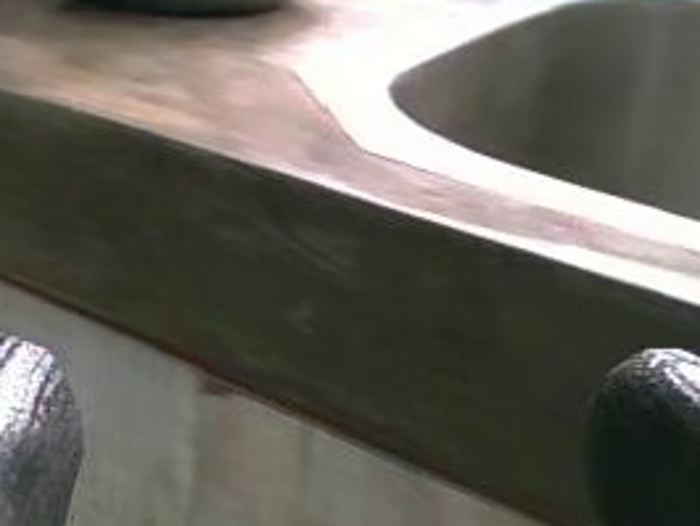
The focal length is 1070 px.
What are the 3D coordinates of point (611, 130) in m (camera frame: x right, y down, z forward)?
(0.157, -0.079, 0.674)

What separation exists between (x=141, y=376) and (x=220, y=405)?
0.037 m

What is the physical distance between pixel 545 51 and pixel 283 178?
32.3 centimetres

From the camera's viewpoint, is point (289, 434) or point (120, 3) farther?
point (120, 3)

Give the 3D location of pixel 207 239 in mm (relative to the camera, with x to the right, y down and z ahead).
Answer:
(-45, -7, 330)

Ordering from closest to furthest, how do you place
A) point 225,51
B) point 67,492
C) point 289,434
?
point 67,492 → point 289,434 → point 225,51

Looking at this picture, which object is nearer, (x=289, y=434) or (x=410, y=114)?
(x=289, y=434)

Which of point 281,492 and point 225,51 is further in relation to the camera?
point 225,51

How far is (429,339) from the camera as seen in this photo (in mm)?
301

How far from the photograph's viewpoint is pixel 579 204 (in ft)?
1.022

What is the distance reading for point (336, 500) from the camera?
35.8 cm

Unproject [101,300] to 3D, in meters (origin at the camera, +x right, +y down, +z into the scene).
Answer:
(-0.086, 0.013, 0.367)

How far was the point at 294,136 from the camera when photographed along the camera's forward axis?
13.45 inches

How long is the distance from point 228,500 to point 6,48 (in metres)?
0.190

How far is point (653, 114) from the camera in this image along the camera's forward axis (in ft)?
2.244

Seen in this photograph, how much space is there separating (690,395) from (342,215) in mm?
215

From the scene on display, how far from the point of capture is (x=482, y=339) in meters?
0.292

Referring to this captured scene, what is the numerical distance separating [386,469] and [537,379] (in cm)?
6.9

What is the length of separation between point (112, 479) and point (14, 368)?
34.9 centimetres

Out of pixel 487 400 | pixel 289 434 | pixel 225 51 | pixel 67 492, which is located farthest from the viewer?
pixel 225 51

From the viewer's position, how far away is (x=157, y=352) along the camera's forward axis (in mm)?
372

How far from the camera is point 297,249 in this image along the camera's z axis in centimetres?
31.4

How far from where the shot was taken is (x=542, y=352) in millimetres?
284
